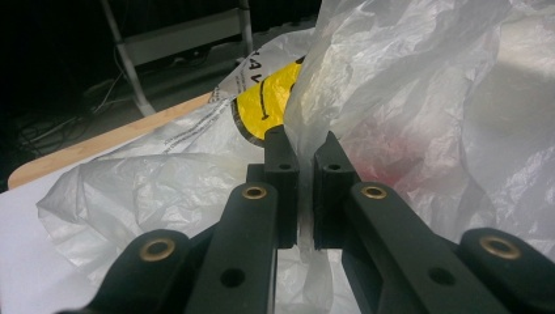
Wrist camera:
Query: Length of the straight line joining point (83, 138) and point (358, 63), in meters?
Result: Approximately 1.688 metres.
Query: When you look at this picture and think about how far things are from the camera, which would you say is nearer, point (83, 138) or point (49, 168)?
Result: Point (49, 168).
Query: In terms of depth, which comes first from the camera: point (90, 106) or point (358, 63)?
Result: Point (358, 63).
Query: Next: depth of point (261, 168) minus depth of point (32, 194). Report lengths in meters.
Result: Approximately -0.190 metres.
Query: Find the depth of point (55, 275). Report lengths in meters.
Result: Approximately 0.218 metres.
